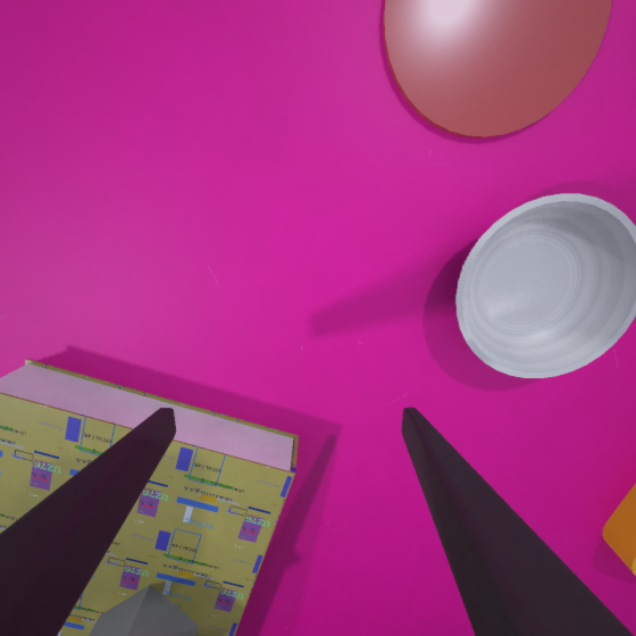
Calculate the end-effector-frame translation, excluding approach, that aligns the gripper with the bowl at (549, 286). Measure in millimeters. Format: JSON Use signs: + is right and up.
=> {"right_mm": 125, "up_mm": 38}
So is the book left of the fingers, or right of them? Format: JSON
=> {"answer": "left"}
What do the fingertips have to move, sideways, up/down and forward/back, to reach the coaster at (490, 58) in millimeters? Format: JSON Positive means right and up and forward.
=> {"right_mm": 83, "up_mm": 134, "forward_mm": 58}
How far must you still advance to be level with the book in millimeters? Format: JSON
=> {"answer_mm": 30}
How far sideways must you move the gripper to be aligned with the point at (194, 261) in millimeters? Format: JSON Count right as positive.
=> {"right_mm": -50}
